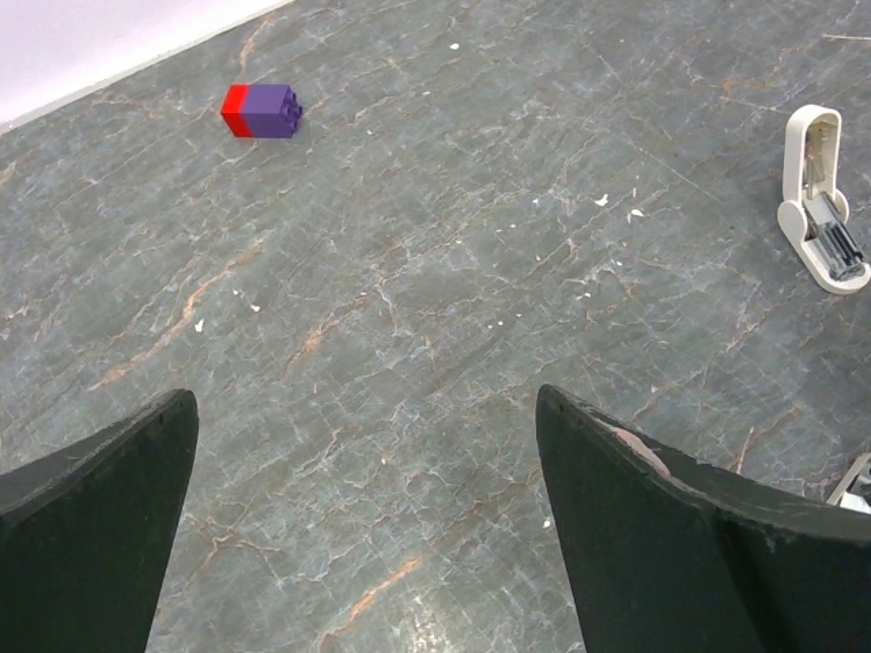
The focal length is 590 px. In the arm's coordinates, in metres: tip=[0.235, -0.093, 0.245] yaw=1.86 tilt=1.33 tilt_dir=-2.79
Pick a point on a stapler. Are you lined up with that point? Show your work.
Stapler: pixel (813, 210)
Where the gripper would land if lowered vertically: (463, 520)
Error right in the image ~ 0.230 m
Error up in the image ~ 0.171 m
Image right, in the arm's axes = (cos(yaw), sin(yaw)) = (cos(1.86), sin(1.86)) = (-0.285, 0.958)
Image up, in the arm's axes = (-sin(yaw), cos(yaw)) = (-0.958, -0.285)
Move = error right * image right + error up * image up = 0.230 * (-0.285, 0.958) + 0.171 * (-0.958, -0.285) = (-0.229, 0.172) m
Target = tip + move = (0.235, -0.093) + (-0.229, 0.172) = (0.006, 0.079) m
Length of the move = sqrt((-0.229)**2 + 0.172**2) = 0.286 m
Lined up (within 0.02 m)? 0.286 >= 0.02, so no
